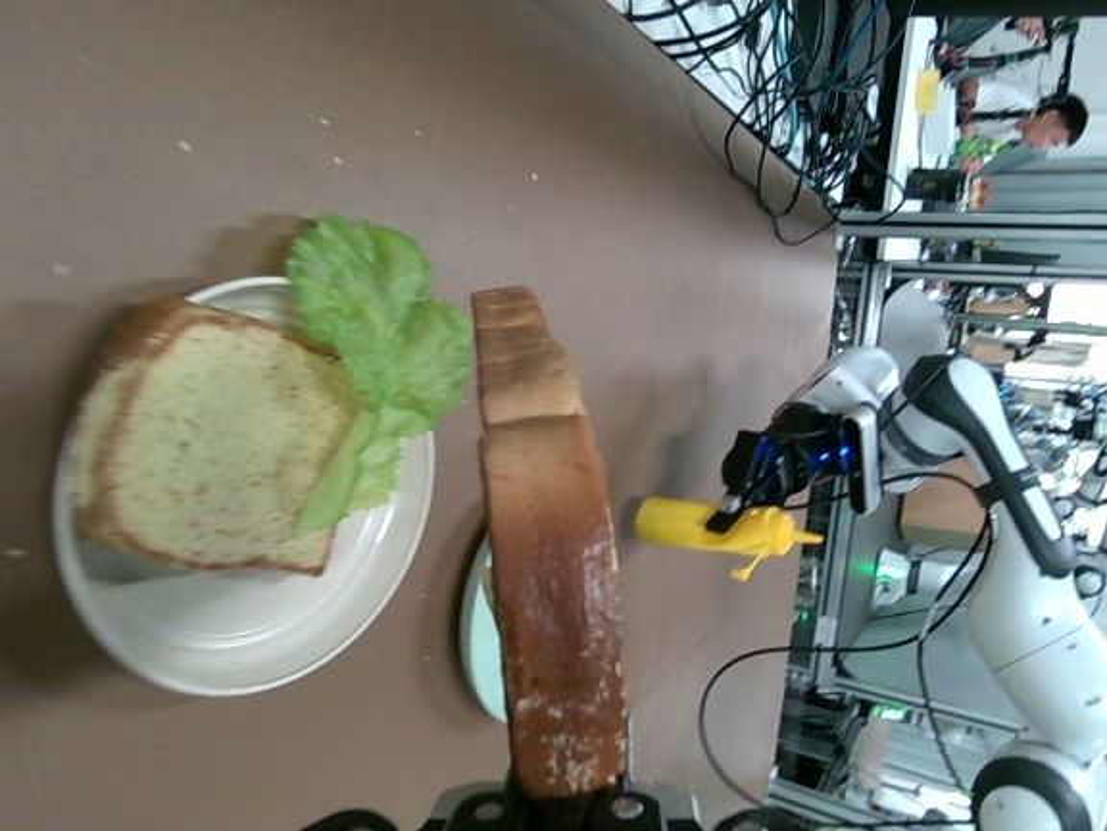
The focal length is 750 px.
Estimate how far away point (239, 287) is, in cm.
32.0
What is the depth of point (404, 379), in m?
0.40
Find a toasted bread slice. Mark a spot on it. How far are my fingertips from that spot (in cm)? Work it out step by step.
Where the fingertips would meet: pixel (574, 751), depth ~ 16.4 cm
Toasted bread slice: pixel (216, 414), depth ~ 30.7 cm
Ahead = object depth - fingertip depth = 30.7 - 16.4 = 14.3 cm
Right of the fingertips ~ -15.8 cm
Down from the fingertips ~ -8.5 cm
Distance = sqrt(ahead**2 + right**2 + down**2) = sqrt(14.3**2 + (-15.8)**2 + (-8.5)**2) = 22.9 cm
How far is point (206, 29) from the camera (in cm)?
31.8
